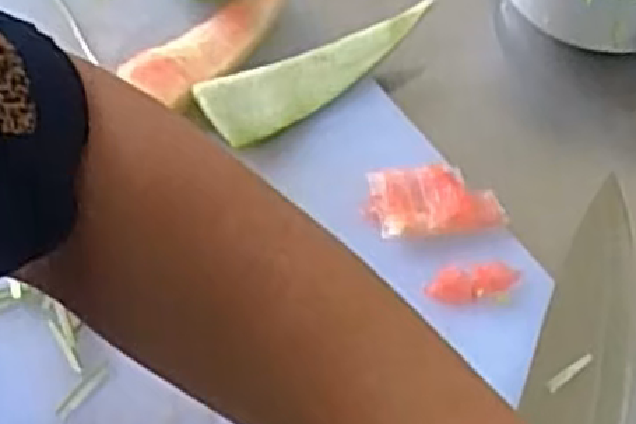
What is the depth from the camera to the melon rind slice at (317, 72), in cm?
45.9
